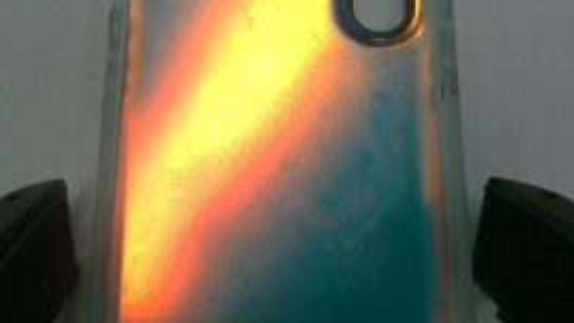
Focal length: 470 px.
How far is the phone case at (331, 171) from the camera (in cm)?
10.8
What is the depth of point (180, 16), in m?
0.114
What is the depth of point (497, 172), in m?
0.107
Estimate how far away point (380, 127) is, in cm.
10.8
